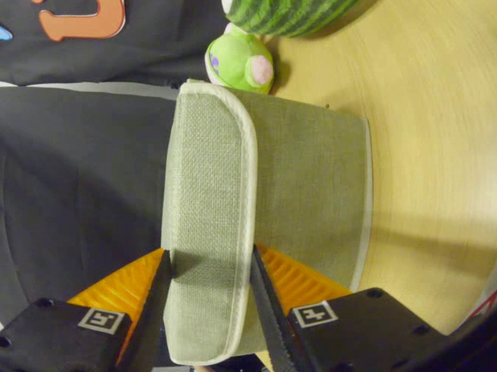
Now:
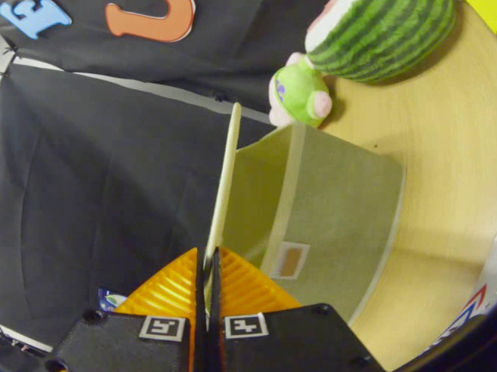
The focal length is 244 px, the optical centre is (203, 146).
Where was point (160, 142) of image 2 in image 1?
[122, 141]
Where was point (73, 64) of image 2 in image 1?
[24, 77]
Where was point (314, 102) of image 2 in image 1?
[251, 68]
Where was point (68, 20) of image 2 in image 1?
[8, 35]
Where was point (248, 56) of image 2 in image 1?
[188, 36]
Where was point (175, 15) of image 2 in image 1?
[106, 9]
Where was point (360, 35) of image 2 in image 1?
out of view
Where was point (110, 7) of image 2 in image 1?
[43, 14]
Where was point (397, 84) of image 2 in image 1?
[341, 30]
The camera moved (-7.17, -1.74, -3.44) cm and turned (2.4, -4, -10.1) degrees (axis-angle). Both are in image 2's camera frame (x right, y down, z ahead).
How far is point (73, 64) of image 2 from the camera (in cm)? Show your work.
Same point in image 1: (24, 77)
Lens distortion: too large to triangulate
Depth by eye ≈ 88.8 cm
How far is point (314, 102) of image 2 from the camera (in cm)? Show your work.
Same point in image 1: (251, 68)
Lens distortion: too large to triangulate
Depth by eye ≈ 39.1 cm
